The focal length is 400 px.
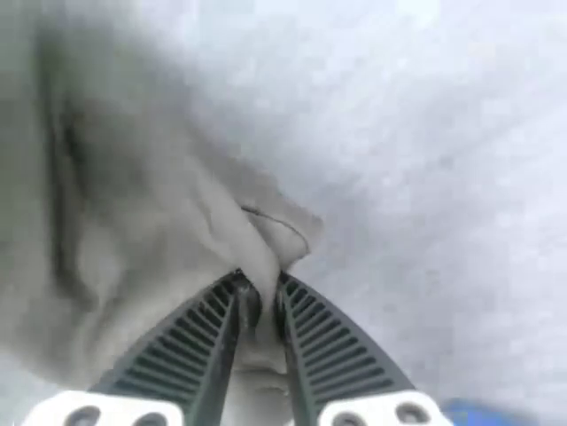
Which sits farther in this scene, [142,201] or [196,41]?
[196,41]

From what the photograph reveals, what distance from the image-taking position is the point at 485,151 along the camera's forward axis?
0.244m

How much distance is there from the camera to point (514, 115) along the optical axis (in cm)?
24.8

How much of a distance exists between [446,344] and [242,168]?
0.161m

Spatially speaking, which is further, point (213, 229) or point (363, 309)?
point (363, 309)

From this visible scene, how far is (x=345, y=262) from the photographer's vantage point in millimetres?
228

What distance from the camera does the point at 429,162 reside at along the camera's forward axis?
0.237 metres

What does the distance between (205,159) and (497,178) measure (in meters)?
0.182

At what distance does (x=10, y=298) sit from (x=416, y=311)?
0.663ft

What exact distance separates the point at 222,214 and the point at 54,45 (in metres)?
0.093

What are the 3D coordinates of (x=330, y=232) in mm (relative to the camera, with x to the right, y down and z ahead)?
(22, 10, 225)

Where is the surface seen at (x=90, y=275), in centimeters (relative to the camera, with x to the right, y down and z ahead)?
(-8.1, 2.5, 16.1)

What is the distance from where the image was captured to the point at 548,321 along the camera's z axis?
0.260 m

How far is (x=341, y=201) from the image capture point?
226 mm

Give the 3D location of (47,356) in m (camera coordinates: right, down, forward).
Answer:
(-0.096, 0.056, 0.157)

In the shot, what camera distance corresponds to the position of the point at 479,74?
0.790ft

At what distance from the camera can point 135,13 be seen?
19.6 centimetres

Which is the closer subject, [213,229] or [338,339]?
[338,339]

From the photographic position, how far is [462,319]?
245 mm

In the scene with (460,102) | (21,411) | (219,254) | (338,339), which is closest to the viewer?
(338,339)

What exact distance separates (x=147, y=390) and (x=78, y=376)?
0.113 metres

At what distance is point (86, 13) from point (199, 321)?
172 mm

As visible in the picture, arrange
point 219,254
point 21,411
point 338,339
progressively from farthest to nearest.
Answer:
1. point 21,411
2. point 219,254
3. point 338,339
